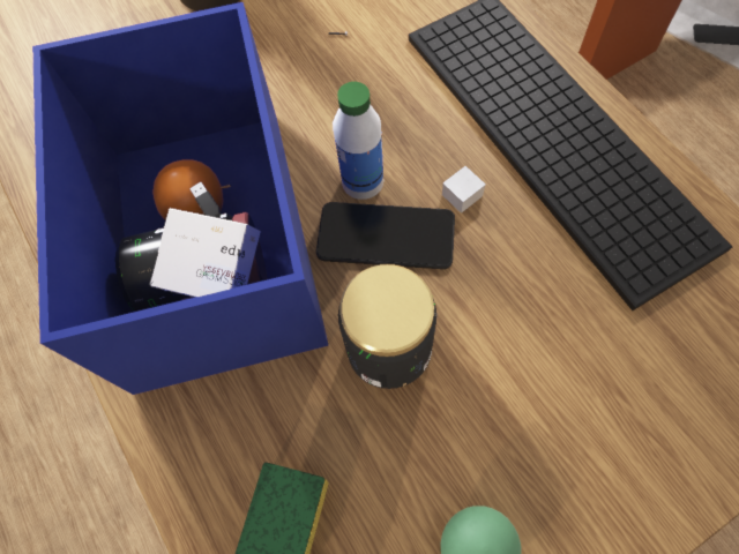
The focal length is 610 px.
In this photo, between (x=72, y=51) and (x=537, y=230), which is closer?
(x=72, y=51)

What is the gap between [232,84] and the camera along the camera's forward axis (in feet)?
2.19

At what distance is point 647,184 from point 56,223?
0.59m

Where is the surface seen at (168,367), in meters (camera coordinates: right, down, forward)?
(-0.185, 0.084, 0.564)

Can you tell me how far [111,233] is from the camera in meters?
0.64

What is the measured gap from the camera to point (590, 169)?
2.194 feet

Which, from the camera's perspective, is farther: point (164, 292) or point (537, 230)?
point (537, 230)

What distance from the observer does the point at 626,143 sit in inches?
26.77

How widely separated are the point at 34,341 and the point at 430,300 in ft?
4.51

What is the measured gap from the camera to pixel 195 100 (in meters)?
0.68

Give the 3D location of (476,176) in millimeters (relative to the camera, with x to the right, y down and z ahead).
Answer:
(117, -111, 663)

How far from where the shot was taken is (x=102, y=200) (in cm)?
63.8

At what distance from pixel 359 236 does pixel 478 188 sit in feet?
0.46

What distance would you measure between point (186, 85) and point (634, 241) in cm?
50.2

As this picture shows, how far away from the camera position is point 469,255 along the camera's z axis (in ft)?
2.14

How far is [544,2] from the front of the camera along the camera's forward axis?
1.92 meters

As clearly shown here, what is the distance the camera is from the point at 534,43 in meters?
0.74

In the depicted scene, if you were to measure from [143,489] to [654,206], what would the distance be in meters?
0.59

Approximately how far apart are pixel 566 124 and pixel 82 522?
1308 millimetres

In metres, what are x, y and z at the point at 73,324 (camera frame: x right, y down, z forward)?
(-0.241, 0.039, 0.500)
